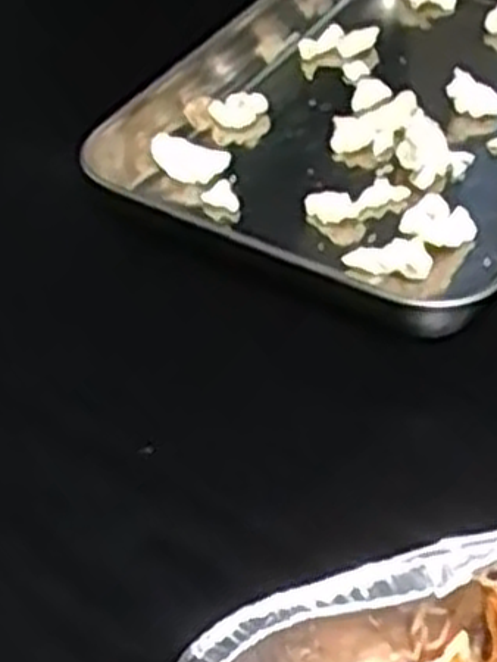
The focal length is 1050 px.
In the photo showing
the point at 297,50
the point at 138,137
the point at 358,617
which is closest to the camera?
the point at 358,617

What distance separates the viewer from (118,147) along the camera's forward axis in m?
0.433

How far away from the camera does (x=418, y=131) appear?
0.430 metres

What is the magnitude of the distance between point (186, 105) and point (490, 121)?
0.130m

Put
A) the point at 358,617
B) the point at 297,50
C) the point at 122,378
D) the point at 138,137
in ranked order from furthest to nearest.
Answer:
1. the point at 297,50
2. the point at 138,137
3. the point at 122,378
4. the point at 358,617

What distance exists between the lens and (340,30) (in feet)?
1.621

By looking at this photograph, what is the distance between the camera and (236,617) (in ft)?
0.845

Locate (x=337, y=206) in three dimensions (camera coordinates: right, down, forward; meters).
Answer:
(0.035, -0.048, 0.411)

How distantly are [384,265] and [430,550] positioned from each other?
147 mm

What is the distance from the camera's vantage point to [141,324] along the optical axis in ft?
1.301

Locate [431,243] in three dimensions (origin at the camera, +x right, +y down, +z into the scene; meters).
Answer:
(0.066, -0.031, 0.381)

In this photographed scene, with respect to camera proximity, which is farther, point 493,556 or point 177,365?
point 177,365

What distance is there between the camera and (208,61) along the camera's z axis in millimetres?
463

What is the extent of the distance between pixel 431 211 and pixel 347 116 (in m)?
0.082

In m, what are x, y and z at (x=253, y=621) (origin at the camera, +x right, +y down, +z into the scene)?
(0.001, 0.072, 0.257)

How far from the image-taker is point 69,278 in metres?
0.401

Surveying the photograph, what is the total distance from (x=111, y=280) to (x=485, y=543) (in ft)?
0.631

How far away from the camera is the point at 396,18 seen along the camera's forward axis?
52.8cm

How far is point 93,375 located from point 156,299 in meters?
0.037

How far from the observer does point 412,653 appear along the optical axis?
263 millimetres

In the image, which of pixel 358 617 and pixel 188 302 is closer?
pixel 358 617

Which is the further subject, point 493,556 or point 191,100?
point 191,100

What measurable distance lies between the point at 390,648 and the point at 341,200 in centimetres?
19.9
